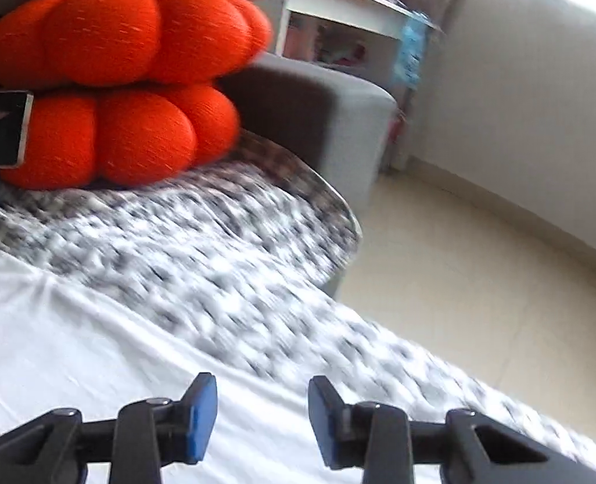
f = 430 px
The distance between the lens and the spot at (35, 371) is 7.9 inches.
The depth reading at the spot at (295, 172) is 22.1 inches.
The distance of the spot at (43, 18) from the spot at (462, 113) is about 71.5 inches.
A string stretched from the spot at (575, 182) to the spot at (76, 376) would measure 77.1 inches.
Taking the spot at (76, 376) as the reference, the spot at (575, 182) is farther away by 54.6 inches.
